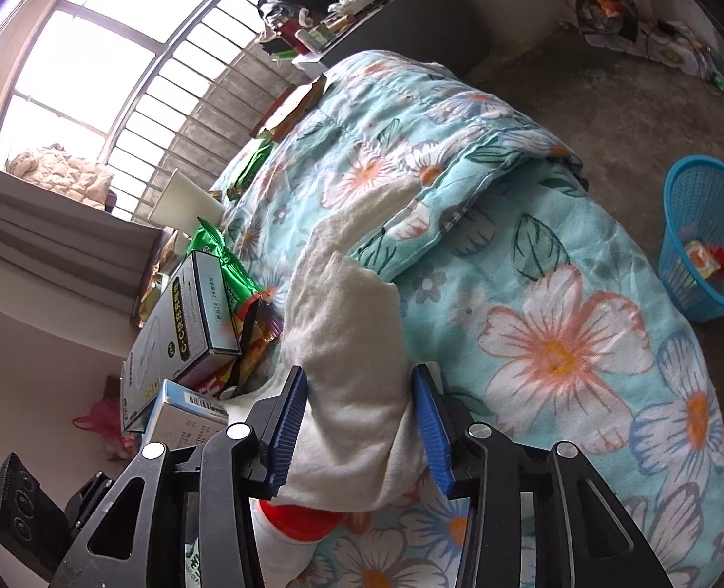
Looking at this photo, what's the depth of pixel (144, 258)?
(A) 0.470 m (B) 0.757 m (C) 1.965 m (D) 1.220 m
(D) 1.220 m
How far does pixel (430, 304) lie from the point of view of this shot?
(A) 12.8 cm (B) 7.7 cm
(A) 12.8 cm
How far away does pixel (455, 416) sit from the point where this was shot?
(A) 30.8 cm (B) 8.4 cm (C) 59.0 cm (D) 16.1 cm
(B) 8.4 cm
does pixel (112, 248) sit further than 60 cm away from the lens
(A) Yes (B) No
(A) Yes
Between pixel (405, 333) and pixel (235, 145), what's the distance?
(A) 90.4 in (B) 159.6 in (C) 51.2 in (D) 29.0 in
(A) 90.4 in
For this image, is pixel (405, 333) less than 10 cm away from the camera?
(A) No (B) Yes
(A) No
